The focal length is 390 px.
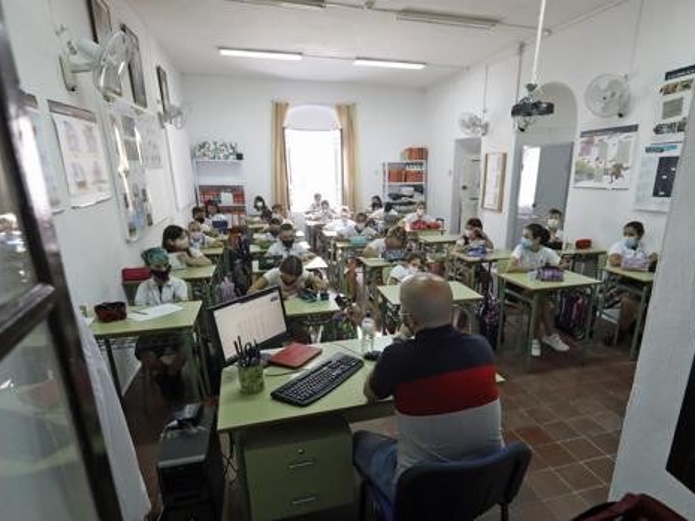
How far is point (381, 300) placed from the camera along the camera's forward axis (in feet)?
12.4

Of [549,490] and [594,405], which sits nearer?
[549,490]

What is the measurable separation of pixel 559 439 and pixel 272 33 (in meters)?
6.08

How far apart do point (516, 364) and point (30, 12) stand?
4502mm

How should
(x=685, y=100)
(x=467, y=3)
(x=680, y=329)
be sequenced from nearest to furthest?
(x=680, y=329)
(x=685, y=100)
(x=467, y=3)

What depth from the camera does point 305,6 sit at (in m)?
4.64

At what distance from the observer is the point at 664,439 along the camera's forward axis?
4.16ft

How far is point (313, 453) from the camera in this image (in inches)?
69.4

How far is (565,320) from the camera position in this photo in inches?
162

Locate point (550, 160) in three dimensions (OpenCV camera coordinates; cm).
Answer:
(320, -157, 583)

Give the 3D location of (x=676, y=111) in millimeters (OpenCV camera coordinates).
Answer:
(3466, -1571, 3811)

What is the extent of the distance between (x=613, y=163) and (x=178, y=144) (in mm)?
7051

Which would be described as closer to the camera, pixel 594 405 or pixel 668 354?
pixel 668 354

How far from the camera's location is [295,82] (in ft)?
29.4

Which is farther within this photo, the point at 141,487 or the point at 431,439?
the point at 141,487

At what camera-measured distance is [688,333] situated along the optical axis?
1.17 metres

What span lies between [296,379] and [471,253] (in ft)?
11.4

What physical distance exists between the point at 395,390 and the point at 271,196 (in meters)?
8.45

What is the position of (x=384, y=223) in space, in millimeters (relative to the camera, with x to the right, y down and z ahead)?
(713, -682, 7037)

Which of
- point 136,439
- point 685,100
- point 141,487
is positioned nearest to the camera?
point 141,487

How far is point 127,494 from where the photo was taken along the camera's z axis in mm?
1746

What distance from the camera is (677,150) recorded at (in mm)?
3817

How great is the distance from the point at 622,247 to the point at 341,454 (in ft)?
12.9
